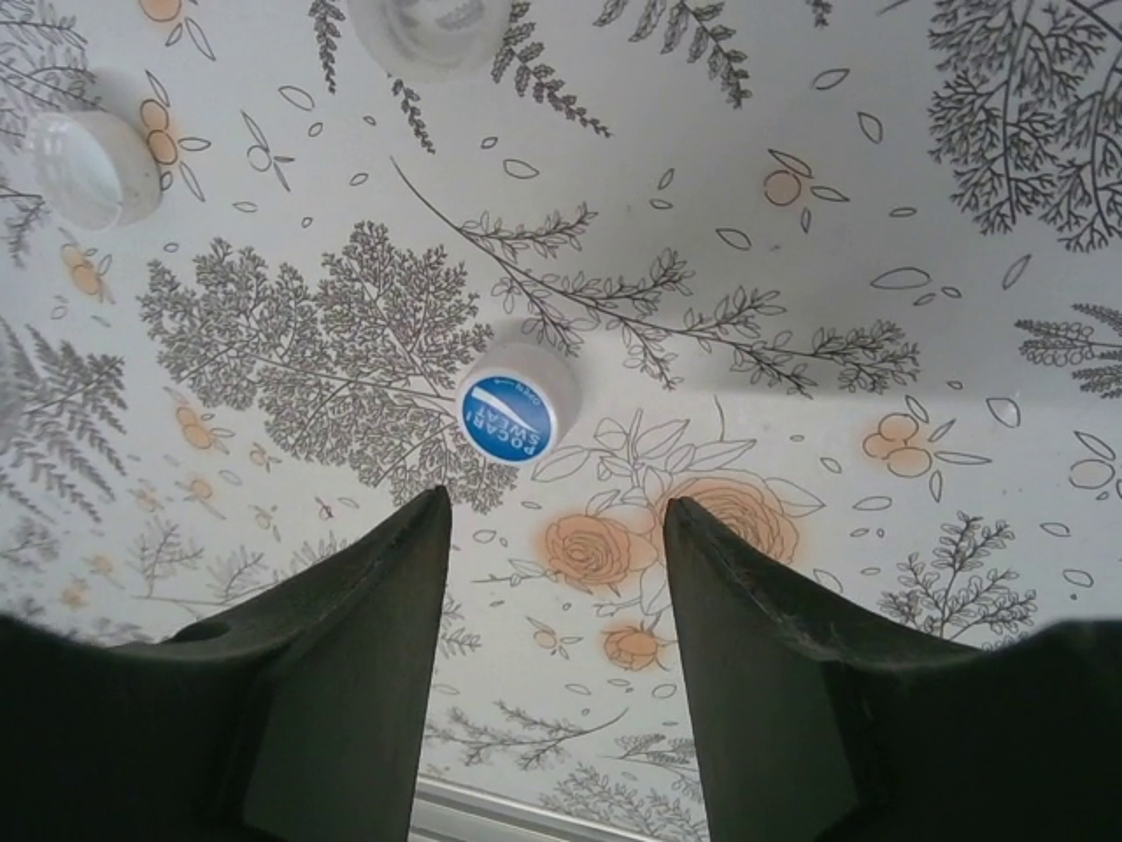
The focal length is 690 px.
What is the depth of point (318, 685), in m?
0.070
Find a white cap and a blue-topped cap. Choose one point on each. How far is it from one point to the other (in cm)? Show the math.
White cap: at (95, 167), depth ≈ 18.4 cm
Blue-topped cap: at (509, 404), depth ≈ 17.3 cm
Difference across the image ≈ 12.9 cm
Depth difference = 18.4 - 17.3 = 1.1 cm
Straight-line distance = sqrt(difference across the image^2 + depth difference^2) = sqrt(12.9^2 + 1.1^2) = 12.9 cm
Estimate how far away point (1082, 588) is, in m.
0.165
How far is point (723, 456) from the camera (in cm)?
17.9
